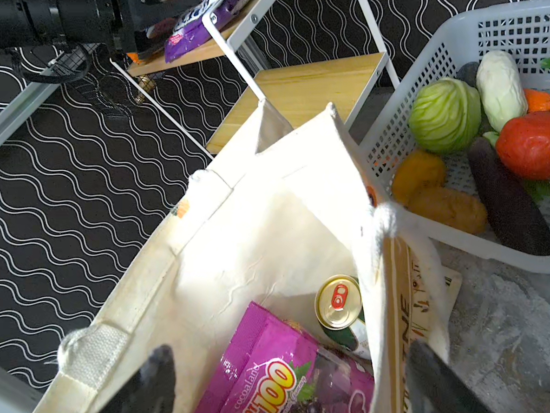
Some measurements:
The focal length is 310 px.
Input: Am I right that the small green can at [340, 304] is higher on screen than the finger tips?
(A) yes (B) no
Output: (A) yes
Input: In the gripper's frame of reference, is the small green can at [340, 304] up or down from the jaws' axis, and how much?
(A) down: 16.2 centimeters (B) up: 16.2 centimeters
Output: (A) down: 16.2 centimeters
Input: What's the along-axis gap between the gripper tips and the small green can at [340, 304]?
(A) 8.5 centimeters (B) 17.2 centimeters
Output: (B) 17.2 centimeters
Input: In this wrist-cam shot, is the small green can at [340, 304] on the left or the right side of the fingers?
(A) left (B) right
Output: (B) right
